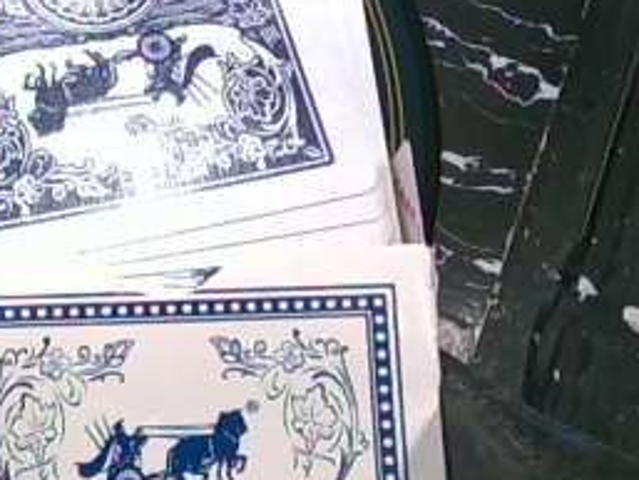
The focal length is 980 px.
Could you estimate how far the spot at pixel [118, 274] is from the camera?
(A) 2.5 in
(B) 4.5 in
(B)
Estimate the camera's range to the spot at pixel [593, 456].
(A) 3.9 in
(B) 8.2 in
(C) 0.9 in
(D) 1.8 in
(A)
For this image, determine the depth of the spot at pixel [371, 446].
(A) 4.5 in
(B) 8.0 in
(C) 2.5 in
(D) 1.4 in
(A)
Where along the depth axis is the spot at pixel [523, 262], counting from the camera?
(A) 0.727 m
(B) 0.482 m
(B)
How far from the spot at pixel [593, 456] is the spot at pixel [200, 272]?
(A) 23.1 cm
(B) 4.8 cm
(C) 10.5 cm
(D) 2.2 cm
(B)
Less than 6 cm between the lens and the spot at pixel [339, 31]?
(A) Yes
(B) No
(B)
